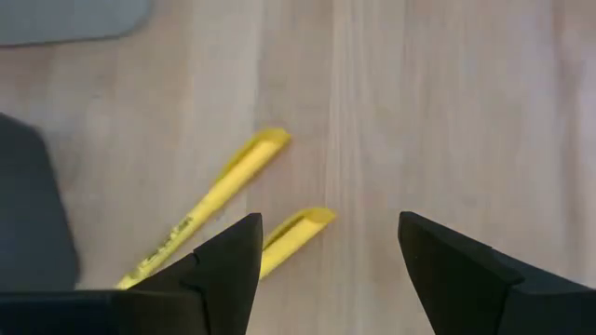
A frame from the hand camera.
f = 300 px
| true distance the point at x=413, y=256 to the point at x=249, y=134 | 5.3 inches |
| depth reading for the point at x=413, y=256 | 3.7 inches |
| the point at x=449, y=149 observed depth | 7.5 inches |
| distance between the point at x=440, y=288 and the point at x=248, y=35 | 7.7 inches |
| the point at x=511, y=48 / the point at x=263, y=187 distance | 7.5 inches |
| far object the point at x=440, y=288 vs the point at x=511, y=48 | the point at x=511, y=48 |
